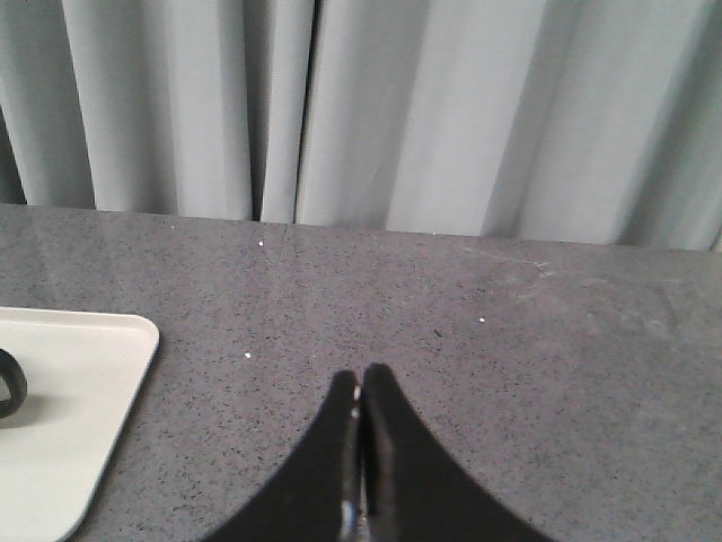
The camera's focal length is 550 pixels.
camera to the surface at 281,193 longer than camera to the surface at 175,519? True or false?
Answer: true
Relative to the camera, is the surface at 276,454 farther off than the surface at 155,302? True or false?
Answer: false
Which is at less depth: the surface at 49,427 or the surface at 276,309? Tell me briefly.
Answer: It looks like the surface at 49,427 is nearer.
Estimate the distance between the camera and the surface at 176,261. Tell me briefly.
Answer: 24 in.
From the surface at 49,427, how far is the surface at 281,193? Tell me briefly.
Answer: My estimate is 14 in.
